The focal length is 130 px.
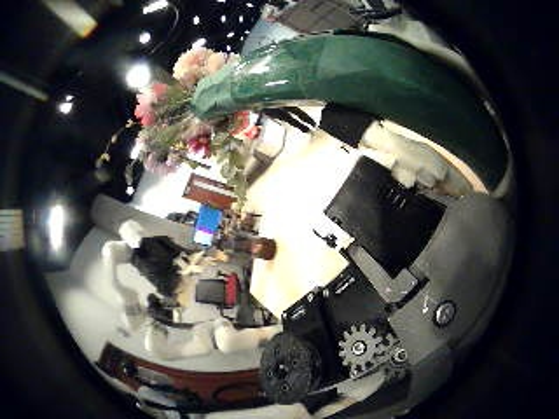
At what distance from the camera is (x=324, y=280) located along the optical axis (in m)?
0.383

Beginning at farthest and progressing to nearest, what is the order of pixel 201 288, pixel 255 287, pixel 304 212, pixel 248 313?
pixel 201 288 > pixel 248 313 > pixel 255 287 > pixel 304 212

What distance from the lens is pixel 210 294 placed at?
1.815 meters

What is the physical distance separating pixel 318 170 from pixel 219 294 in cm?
241.4

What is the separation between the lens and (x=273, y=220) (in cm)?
80.2

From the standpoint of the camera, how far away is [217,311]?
170.0 cm

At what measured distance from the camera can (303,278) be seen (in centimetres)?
46.2

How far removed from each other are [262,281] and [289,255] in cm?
27.7

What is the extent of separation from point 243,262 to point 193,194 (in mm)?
2668

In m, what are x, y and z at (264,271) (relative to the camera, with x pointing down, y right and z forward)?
(0.377, -0.061, 0.714)

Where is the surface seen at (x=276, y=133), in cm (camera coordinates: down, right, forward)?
(-174.0, 4.2, 289.5)

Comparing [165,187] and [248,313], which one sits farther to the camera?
[165,187]

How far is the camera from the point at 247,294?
214.9 centimetres

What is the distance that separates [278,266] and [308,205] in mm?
333

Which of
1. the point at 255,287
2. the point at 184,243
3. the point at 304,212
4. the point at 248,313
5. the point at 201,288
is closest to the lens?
the point at 304,212

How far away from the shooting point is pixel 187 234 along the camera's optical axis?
2351mm

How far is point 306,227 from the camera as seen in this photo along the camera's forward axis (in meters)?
0.533

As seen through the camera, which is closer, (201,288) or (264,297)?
(264,297)

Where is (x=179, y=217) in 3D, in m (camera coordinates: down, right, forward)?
(0.282, -2.484, 2.933)

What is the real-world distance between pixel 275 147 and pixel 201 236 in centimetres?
237.9

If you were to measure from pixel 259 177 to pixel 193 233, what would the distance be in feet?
7.595

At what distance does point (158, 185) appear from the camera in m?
3.032

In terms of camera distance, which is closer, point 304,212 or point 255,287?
point 304,212
